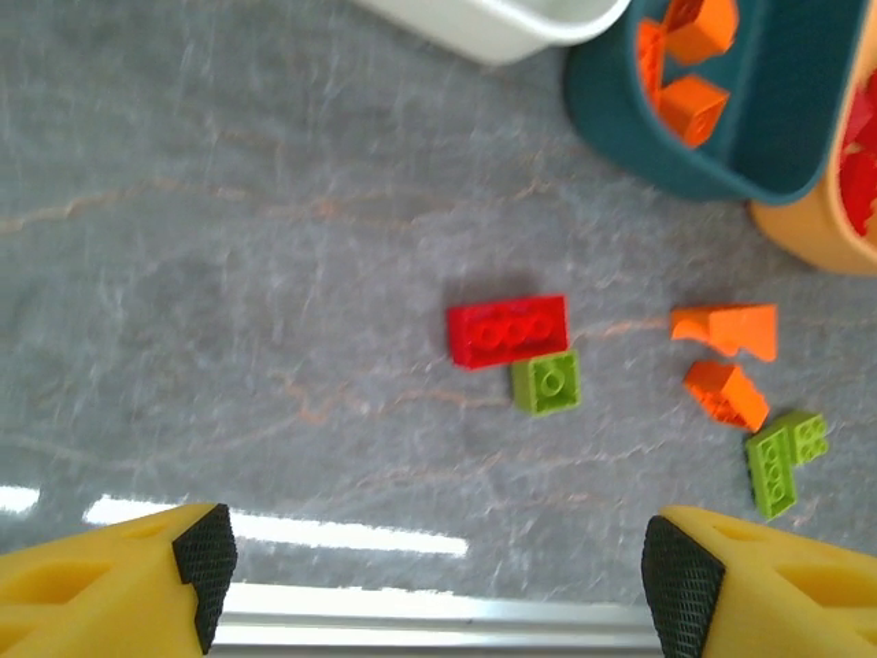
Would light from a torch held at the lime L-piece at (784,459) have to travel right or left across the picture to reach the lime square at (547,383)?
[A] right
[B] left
B
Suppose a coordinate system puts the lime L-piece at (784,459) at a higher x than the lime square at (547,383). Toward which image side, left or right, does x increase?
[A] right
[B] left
A
